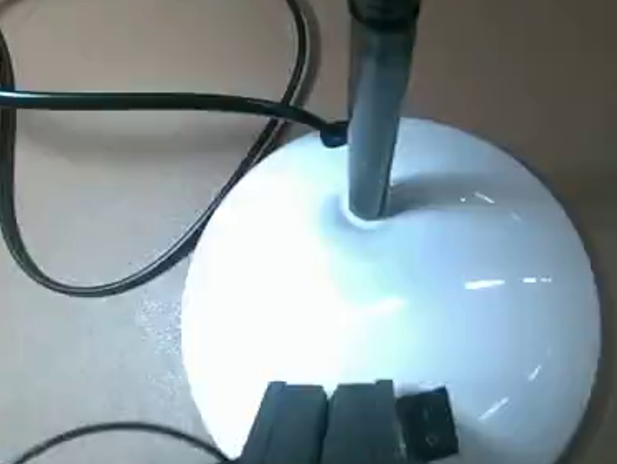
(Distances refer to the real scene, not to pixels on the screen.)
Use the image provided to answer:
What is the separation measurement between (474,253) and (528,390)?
47mm

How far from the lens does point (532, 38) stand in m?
0.24

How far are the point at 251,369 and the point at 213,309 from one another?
0.077 ft

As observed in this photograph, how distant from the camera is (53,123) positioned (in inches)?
9.80

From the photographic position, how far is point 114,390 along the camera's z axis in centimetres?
22.2

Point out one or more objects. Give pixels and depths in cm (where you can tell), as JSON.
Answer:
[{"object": "looping black cable", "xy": [84, 103]}, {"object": "switch", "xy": [426, 425], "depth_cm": 18.0}]

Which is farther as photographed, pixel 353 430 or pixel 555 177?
pixel 555 177

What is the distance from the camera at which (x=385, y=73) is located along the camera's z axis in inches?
4.50

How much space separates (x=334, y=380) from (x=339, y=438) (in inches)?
3.43

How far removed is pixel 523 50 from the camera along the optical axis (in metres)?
0.24

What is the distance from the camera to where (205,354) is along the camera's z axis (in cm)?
21.4

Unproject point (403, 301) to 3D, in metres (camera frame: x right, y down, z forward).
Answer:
(0.031, 0.022, 0.206)

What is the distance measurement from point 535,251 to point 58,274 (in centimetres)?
16.6

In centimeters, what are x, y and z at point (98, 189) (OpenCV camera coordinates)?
(-7.6, -1.6, 24.1)

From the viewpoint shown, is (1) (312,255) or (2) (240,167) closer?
(1) (312,255)

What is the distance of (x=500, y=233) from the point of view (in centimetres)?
21.2

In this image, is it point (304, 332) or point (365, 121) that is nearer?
point (365, 121)

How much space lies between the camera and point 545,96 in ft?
0.77
